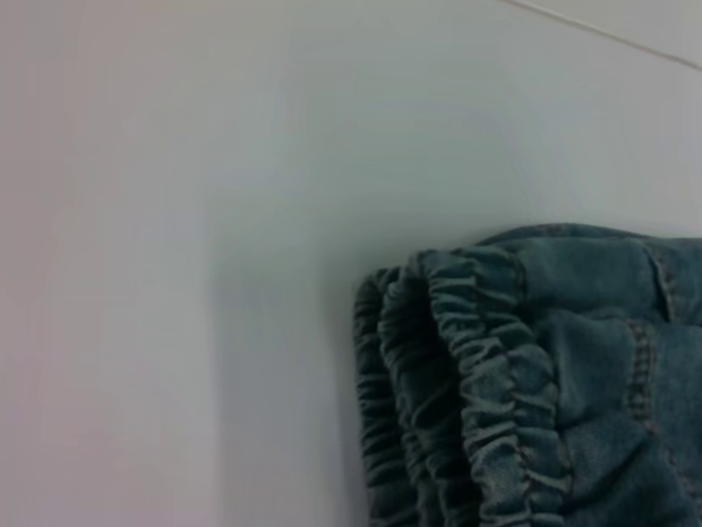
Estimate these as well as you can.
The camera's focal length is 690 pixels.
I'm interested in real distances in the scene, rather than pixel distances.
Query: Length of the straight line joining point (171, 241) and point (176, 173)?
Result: approx. 0.026 metres
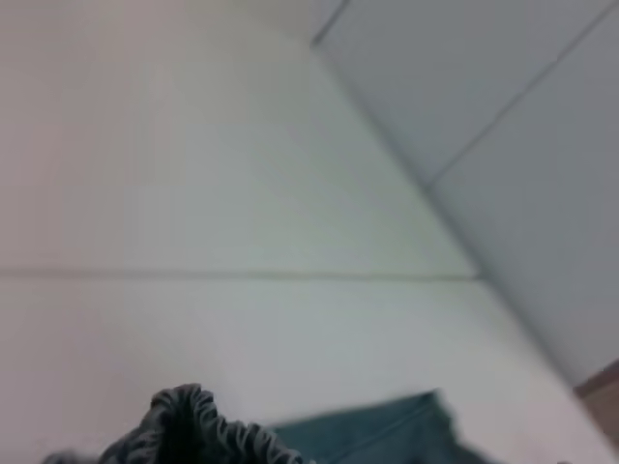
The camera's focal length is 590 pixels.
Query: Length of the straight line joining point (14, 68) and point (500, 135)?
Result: approx. 0.695 metres
